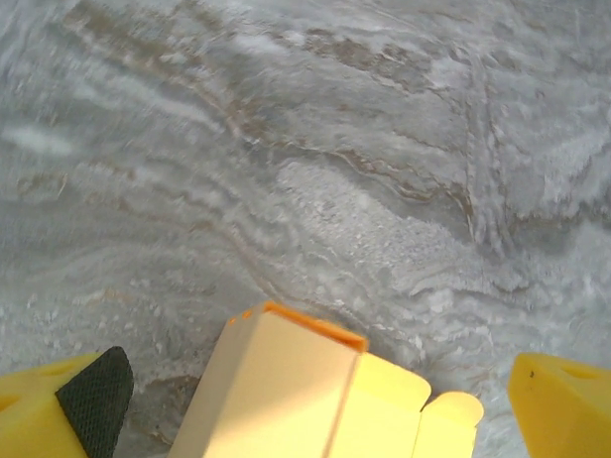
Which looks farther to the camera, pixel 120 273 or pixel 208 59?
pixel 208 59

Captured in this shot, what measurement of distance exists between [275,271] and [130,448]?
4.68 inches

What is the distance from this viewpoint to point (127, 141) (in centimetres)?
23.0

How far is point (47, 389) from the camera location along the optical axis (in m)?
0.072

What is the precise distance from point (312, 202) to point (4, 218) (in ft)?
0.566

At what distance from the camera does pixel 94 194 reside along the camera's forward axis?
0.709 ft

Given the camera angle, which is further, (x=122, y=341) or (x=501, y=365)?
(x=501, y=365)

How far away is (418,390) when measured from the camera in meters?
0.243

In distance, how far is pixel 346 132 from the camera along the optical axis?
0.953 ft

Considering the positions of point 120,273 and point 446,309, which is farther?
point 446,309

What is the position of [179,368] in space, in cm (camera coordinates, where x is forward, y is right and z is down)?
(21.0, -6.8, 7.5)

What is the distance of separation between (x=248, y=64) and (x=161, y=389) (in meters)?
0.215

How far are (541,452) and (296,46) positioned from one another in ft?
0.944

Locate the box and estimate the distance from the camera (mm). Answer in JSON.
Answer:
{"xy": [285, 398], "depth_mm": 126}

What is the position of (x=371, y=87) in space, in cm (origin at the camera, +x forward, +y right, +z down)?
(31.0, 5.3, -11.3)

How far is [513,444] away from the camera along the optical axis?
0.276 metres

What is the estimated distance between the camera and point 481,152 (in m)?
0.339

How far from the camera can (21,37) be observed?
222 millimetres
